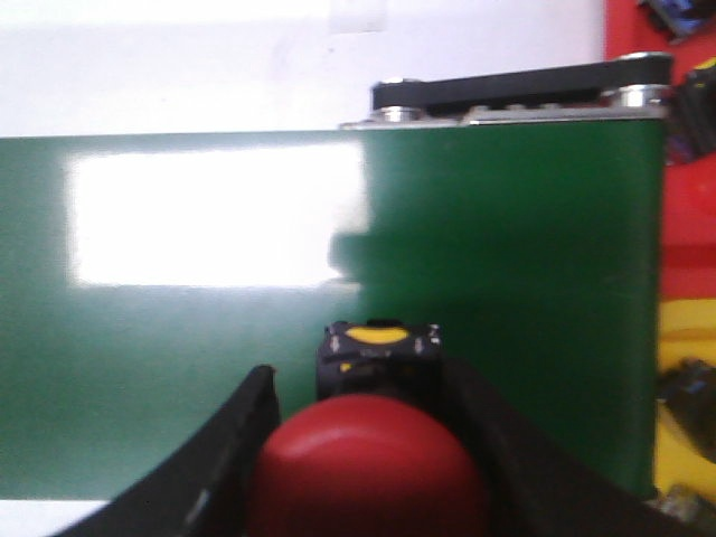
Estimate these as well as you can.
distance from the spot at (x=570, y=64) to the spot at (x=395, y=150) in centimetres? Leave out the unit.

13.1

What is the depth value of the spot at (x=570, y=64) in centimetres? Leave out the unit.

28.7

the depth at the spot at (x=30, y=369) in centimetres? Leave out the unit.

22.6

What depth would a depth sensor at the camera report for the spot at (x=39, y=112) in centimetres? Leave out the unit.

29.9

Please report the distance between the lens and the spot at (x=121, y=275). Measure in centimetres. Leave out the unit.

22.4

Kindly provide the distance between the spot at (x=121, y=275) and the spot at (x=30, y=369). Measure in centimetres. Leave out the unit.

5.3

